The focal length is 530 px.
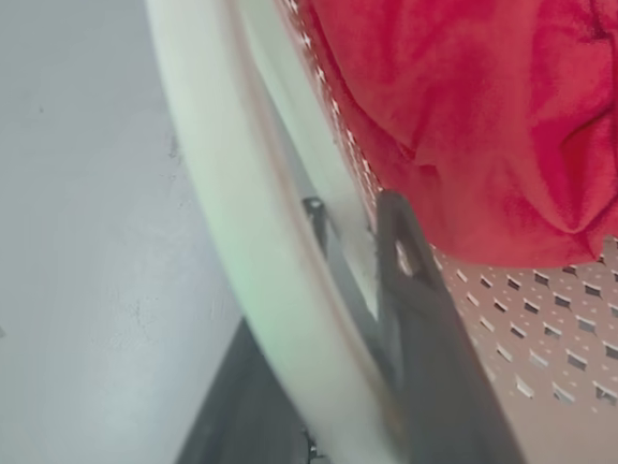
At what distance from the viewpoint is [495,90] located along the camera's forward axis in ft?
0.578

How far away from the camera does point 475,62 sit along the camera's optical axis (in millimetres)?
180

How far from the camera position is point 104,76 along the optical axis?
1.598 feet

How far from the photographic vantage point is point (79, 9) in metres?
0.472

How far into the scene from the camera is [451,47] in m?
0.182

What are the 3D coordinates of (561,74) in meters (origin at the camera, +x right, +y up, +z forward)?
(0.091, 0.056, 0.176)

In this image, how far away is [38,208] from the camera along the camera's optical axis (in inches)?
20.48

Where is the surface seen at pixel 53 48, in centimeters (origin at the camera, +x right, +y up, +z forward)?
(-23.0, 16.5, 48.1)

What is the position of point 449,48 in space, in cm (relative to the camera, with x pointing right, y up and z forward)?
(5.1, 6.7, 18.3)

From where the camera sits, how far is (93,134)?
19.68 inches

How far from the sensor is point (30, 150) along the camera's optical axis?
0.510m

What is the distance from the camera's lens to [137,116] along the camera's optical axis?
49.1 cm
